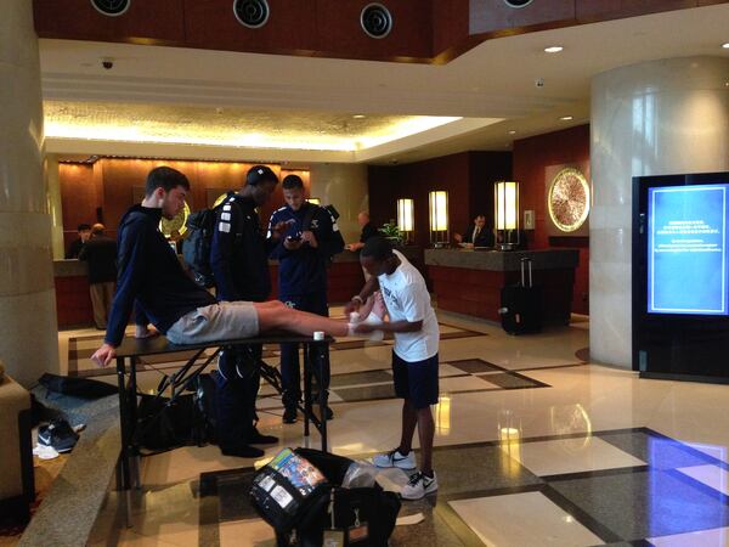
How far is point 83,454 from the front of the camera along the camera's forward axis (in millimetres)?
3043

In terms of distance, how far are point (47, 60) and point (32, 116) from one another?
1.49 m

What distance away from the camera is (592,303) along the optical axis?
20.9 ft

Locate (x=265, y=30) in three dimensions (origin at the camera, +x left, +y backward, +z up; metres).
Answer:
(0.78, -4.90, 1.90)

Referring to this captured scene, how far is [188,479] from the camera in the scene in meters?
3.50

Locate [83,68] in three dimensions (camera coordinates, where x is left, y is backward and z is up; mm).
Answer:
(2473, -5496, 1800)

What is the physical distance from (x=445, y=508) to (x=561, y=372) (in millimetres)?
3191

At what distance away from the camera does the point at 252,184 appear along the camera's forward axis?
3.94 meters

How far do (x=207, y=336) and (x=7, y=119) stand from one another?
1947mm

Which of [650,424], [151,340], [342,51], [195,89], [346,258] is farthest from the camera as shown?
[346,258]

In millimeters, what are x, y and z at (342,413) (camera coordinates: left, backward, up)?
(168, -4668, -1048)

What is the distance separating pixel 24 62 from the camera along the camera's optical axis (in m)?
3.99

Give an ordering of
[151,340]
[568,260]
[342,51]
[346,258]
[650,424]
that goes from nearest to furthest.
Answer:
1. [151,340]
2. [650,424]
3. [342,51]
4. [568,260]
5. [346,258]

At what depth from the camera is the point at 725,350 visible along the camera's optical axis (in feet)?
17.4

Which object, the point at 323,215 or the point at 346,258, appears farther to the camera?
the point at 346,258

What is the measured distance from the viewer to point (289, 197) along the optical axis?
447 cm

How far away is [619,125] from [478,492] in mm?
4080

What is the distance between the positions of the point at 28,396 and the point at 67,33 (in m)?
2.89

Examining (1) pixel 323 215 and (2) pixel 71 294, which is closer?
(1) pixel 323 215

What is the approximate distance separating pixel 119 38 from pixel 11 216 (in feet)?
5.33

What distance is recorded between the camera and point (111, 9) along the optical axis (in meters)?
4.54

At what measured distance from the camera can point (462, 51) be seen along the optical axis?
5.16 m

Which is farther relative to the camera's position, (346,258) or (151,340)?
(346,258)
